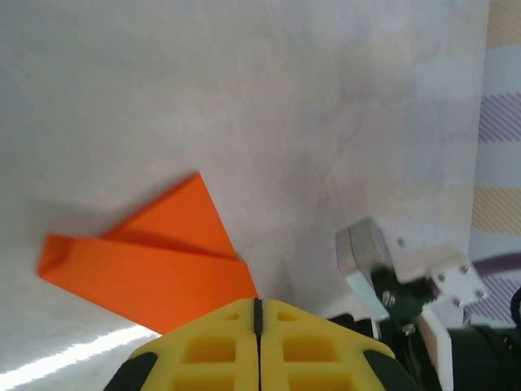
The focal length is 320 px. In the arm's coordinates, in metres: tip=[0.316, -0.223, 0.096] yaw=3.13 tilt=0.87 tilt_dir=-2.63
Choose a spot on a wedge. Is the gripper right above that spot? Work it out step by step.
Wedge: pixel (155, 265)
Going straight down, the gripper lands at: (144, 270)
Error right in the image ≈ 0.005 m
Error up in the image ≈ 0.002 m
Image right, in the arm's axes = (cos(yaw), sin(yaw)) = (cos(3.13), sin(3.13)) = (-1.000, 0.012)
Image up, in the arm's axes = (-sin(yaw), cos(yaw)) = (-0.012, -1.000)
Move = error right · image right + error up · image up = 0.005 · (-1.000, 0.012) + 0.002 · (-0.012, -1.000) = (-0.005, -0.002) m
New position = tip + move = (0.316, -0.223) + (-0.005, -0.002) = (0.311, -0.225) m
Distance to move = √((-0.005)² + (-0.002)²) = 0.005 m
Lined up (within 0.02 m)? 0.005 < 0.02, so yes
